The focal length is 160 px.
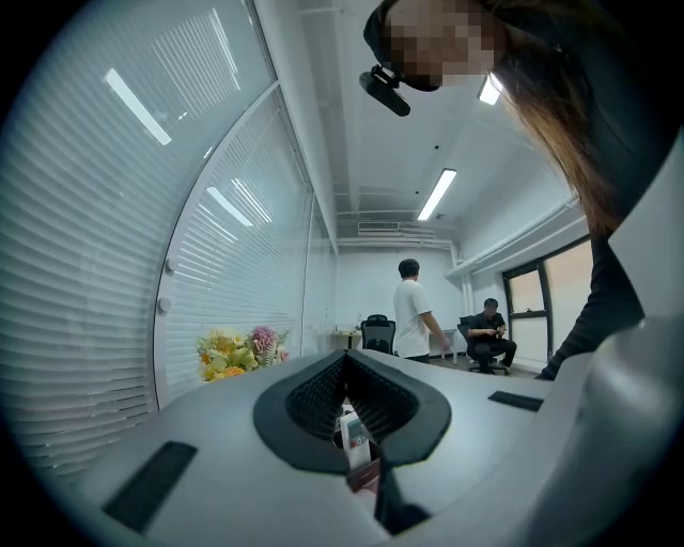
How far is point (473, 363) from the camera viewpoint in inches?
92.39

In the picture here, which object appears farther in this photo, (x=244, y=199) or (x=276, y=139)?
(x=276, y=139)

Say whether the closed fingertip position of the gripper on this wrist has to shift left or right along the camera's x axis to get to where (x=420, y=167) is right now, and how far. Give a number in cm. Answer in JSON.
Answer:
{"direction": "right", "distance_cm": 124.6}

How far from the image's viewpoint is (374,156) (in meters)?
2.119

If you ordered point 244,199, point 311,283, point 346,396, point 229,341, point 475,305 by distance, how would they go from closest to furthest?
1. point 346,396
2. point 229,341
3. point 244,199
4. point 311,283
5. point 475,305

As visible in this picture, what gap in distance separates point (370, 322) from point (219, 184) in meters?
2.210

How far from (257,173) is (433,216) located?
353.7 cm

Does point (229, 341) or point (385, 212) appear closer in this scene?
point (229, 341)

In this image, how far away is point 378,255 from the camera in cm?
363.0

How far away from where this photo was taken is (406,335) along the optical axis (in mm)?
1297

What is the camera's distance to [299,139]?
39.74 inches

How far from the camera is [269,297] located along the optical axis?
801 mm

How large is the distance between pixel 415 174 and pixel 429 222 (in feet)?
4.505

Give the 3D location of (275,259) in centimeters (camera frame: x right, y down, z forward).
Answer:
(-38.6, -8.2, 86.7)

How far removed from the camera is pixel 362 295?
11.325 ft

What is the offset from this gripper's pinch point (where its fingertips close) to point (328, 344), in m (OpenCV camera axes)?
(-0.257, 1.116, 2.411)

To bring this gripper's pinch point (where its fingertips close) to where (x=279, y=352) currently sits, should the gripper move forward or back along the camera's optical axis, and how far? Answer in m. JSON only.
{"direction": "forward", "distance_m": 0.258}

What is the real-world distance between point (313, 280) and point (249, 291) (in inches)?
41.40

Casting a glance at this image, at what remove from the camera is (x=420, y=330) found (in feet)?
4.186

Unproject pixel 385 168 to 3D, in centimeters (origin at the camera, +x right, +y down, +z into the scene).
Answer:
(67.2, -171.5, 231.0)

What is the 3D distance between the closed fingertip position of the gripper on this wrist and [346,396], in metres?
0.038

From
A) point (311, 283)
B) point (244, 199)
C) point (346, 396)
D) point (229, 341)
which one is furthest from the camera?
point (311, 283)

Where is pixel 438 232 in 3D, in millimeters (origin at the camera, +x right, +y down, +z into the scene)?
(2274, -992, 3491)

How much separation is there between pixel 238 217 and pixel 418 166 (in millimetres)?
2772

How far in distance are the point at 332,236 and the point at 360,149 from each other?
148.8cm

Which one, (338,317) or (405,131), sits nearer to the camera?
(405,131)

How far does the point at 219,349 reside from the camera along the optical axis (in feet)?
0.893
